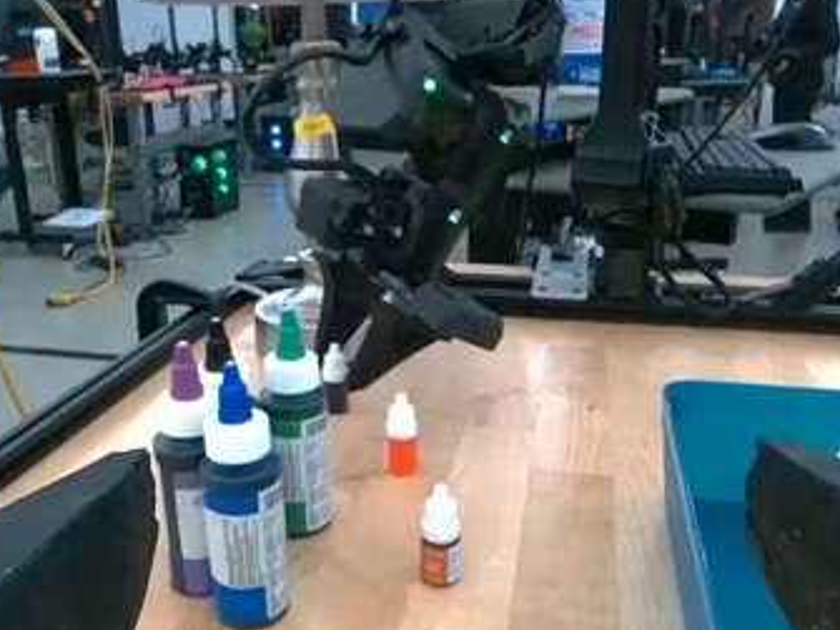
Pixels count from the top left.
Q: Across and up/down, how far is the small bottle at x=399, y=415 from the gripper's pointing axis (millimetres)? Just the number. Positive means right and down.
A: [6, 163]
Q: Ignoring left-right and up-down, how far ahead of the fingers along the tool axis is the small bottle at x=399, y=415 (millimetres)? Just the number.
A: 341
